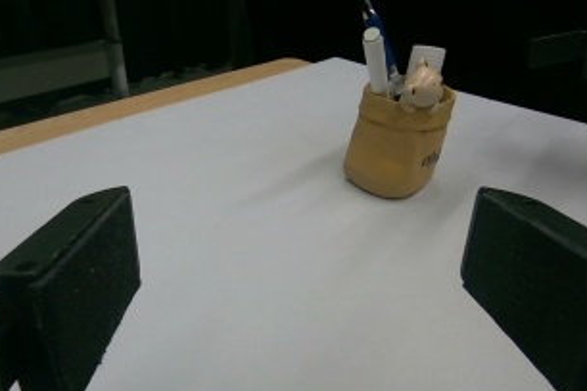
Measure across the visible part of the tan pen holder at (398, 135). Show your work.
Real size ≈ 7.0 cm
Opposite edges: (355, 126), (441, 149)
Size in pixels = √((441 - 355)² + (149 - 126)²) = 89 px
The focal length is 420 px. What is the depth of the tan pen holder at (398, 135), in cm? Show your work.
Distance from the camera = focal length × real size / size in pixels = 420 × 7.0 / 89 = 33.0 cm
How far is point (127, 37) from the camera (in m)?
2.227
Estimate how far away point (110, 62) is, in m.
1.741
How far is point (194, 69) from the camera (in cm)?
263.2
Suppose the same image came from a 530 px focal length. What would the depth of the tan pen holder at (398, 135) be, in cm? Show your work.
Distance from the camera = focal length × real size / size in pixels = 530 × 7.0 / 89 = 41.7 cm
